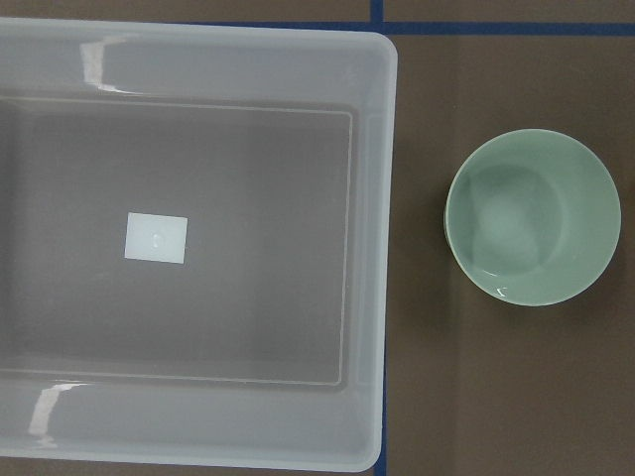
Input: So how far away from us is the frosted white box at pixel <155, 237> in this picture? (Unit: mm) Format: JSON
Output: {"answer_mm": 349}
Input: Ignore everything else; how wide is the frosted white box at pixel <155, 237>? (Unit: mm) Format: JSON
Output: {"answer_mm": 45}
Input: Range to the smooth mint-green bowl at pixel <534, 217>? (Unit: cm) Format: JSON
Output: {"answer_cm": 35.4}
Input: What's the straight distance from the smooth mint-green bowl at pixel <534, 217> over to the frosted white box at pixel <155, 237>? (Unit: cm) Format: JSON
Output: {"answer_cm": 29.0}
